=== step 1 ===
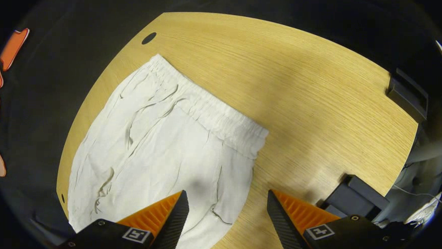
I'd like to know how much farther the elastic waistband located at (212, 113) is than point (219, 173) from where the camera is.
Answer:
30 mm
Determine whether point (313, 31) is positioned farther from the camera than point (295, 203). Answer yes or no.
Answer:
Yes
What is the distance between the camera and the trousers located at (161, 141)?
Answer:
211 mm
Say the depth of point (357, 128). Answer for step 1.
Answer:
137 mm
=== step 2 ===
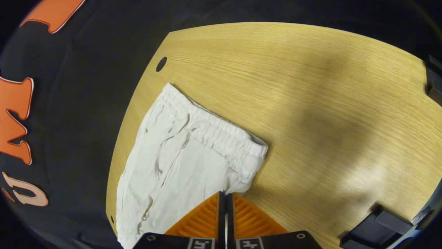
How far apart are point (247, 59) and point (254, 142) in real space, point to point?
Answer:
137 mm
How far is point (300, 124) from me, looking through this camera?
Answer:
148 mm
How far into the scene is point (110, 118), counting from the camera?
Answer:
471 mm
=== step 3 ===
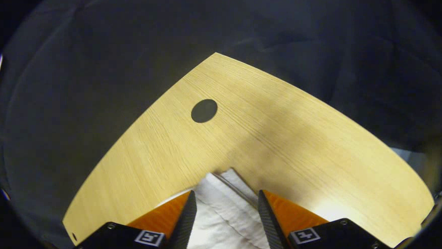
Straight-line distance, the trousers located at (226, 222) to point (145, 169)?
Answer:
184 mm
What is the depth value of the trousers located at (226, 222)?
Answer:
172 mm
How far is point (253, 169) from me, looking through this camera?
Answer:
210 mm
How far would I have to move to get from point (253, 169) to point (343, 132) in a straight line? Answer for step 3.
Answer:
149 mm
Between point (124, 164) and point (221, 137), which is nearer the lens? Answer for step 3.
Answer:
Point (221, 137)
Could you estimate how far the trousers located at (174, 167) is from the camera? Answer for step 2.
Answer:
241 mm
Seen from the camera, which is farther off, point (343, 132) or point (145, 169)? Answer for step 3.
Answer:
Point (145, 169)
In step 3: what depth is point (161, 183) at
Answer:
243 mm
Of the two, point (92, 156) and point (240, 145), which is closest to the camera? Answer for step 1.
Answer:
Point (240, 145)
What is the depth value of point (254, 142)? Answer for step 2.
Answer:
167 mm
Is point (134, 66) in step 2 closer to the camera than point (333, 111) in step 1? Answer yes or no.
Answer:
No
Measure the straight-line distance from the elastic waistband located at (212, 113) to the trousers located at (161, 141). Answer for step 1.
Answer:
83 mm
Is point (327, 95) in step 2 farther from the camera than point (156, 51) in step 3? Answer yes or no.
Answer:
No
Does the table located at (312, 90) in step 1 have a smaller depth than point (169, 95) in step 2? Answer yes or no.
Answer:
Yes
